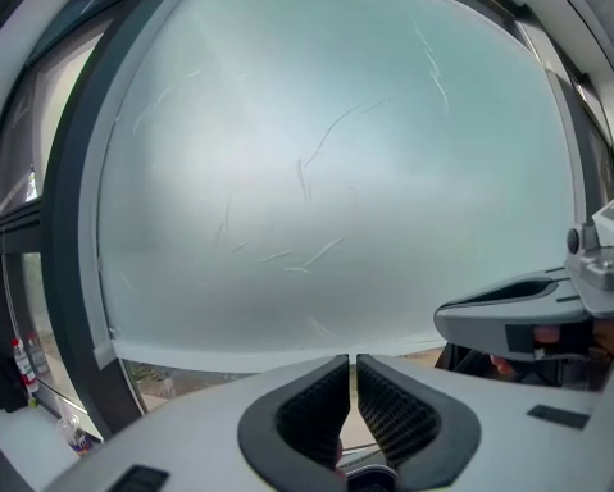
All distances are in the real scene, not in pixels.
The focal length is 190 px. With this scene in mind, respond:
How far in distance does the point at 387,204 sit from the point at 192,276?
0.39 meters

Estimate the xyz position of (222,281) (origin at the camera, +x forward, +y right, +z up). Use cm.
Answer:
(35.2, -15.7, -6.3)

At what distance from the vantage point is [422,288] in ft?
1.14

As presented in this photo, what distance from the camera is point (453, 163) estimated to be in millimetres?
343

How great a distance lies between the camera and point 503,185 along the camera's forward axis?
0.34m

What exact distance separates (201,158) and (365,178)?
31.1 cm

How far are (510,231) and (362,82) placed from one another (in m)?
0.53

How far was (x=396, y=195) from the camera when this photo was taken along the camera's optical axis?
34.4 centimetres

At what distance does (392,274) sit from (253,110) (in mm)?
420

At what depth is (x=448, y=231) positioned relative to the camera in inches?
13.62

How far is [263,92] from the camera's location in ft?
1.12

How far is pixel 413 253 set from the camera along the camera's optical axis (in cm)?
34.7

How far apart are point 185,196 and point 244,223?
131mm

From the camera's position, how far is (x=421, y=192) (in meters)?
0.34

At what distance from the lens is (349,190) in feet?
1.13

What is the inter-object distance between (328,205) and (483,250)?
39.0 centimetres

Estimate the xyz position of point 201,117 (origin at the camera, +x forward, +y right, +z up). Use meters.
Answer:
(0.345, -0.219, 0.256)

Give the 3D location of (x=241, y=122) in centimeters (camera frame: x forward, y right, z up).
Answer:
(34.4, -13.2, 23.5)
